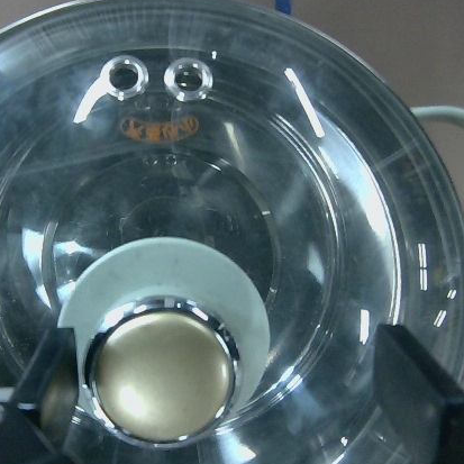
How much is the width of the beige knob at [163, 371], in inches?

Approximately 1.4 inches.

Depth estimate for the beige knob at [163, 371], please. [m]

Approximately 0.142 metres.

